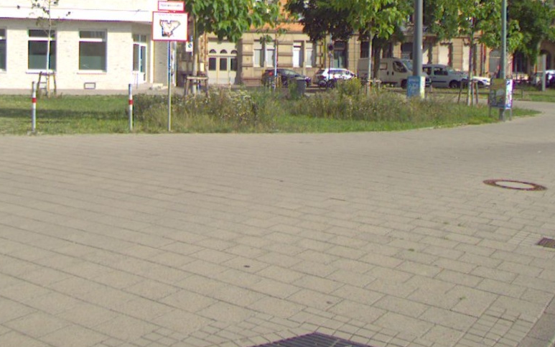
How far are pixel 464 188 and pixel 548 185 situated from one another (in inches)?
55.1

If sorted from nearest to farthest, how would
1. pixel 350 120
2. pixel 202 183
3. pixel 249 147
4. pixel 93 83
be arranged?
pixel 202 183 → pixel 249 147 → pixel 350 120 → pixel 93 83

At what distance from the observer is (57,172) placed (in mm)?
8783

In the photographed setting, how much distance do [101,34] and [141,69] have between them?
3.84 metres

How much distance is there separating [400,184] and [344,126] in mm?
7240

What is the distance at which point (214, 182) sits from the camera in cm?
860

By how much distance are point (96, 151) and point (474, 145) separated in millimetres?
7383

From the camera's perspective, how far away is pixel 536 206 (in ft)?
27.6

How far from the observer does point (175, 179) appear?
8.66 metres

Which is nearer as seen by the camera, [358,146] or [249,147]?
[249,147]

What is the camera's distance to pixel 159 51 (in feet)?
141

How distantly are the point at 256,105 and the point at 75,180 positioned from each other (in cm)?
907

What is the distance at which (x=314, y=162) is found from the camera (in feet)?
35.5

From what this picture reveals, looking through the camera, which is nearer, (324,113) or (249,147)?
(249,147)

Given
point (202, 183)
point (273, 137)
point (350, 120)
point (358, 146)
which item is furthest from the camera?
point (350, 120)

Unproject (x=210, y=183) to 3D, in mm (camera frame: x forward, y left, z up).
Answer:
(8512, 804, -115)

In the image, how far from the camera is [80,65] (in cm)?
3872

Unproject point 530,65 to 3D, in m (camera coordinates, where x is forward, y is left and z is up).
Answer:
(68.66, -22.97, 9.69)

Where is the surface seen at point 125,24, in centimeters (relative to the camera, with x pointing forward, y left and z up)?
(3902, 857, 808)

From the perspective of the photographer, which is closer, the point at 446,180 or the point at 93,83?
the point at 446,180

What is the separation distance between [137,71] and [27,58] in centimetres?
652

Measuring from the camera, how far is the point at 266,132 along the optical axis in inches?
581

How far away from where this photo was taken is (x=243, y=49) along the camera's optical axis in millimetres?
57226
